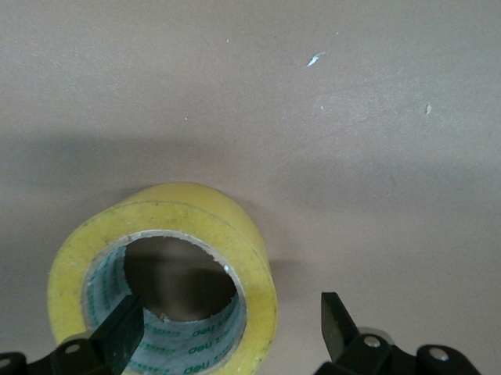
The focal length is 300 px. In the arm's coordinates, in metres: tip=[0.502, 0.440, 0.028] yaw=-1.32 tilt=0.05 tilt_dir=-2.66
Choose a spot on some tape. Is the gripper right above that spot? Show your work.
Tape: at (235, 226)
Going straight down, the gripper lands at: (233, 281)
Gap right in the image ~ 0.004 m
Gap up in the image ~ 0.048 m
Image right, in the arm's axes = (cos(yaw), sin(yaw)) = (cos(-1.32), sin(-1.32)) = (0.248, -0.969)
Image up, in the arm's axes = (-sin(yaw), cos(yaw)) = (0.969, 0.248)
Move = gap right * image right + gap up * image up = 0.004 * (0.248, -0.969) + 0.048 * (0.969, 0.248) = (0.048, 0.008) m
Target = tip + move = (0.502, 0.440) + (0.048, 0.008) = (0.550, 0.448) m
Length of the move = sqrt(0.048**2 + 0.008**2) = 0.049 m
Lined up (within 0.02 m)? 0.049 >= 0.02, so no
